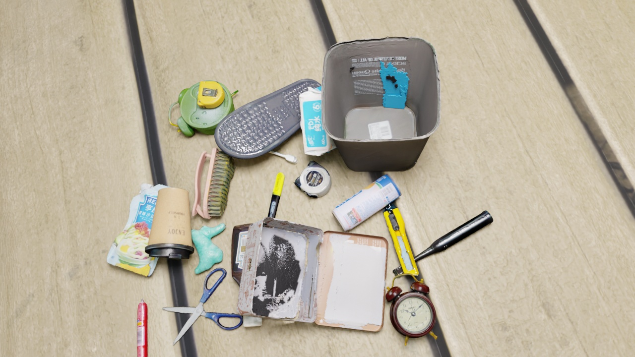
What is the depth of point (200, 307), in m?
0.885
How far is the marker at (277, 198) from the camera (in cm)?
94.2
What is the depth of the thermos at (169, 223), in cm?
90.3
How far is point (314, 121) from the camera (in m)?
0.887
